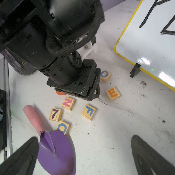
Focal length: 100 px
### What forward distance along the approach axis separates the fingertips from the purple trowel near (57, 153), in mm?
69 mm forward.

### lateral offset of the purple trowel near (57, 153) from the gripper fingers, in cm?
About 5.9 cm left.

